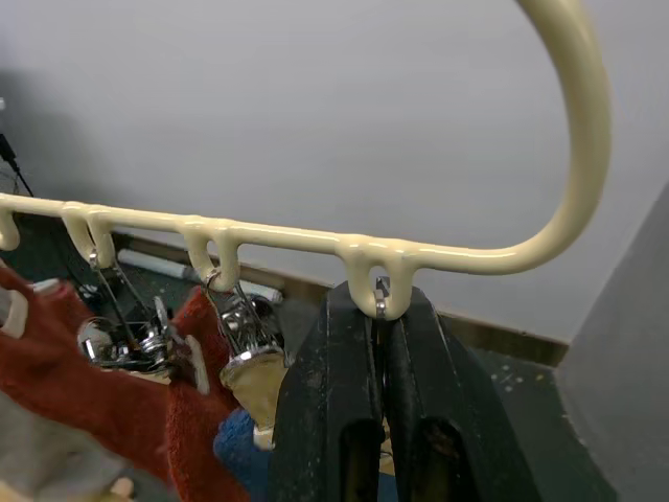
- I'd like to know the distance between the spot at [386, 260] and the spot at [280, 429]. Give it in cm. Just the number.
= 3.4
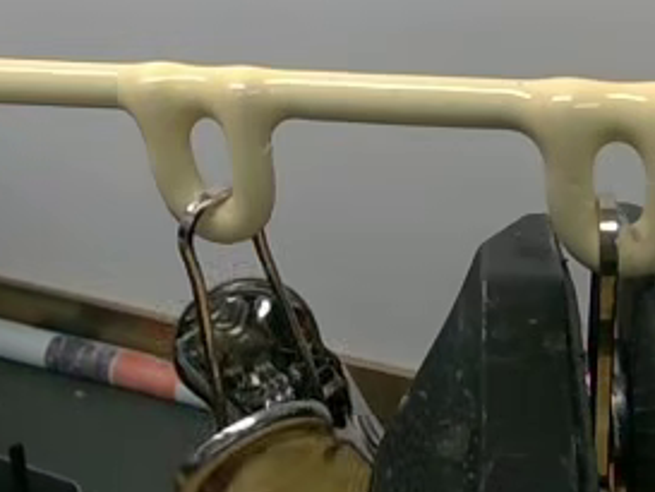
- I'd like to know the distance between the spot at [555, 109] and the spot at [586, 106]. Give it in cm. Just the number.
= 0.3
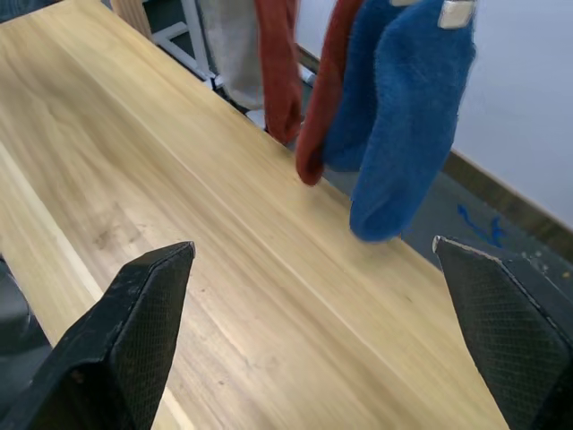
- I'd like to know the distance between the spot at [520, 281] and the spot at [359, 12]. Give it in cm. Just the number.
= 19.9
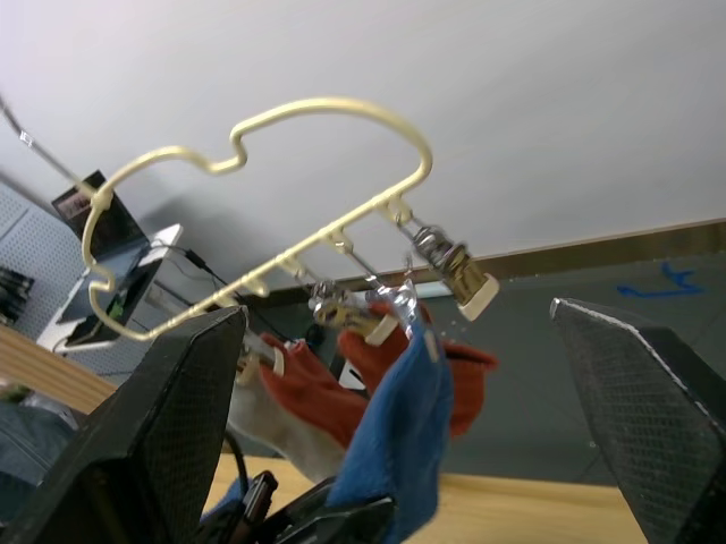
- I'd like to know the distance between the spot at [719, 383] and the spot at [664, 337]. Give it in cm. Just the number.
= 1.1
